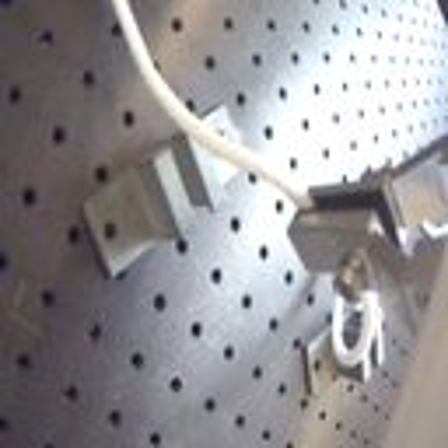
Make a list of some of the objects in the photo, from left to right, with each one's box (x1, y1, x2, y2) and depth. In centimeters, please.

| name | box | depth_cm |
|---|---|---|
| silver metal bracket | [84, 108, 234, 276] | 16.2 |
| silver metal bracket | [301, 312, 385, 396] | 24.2 |

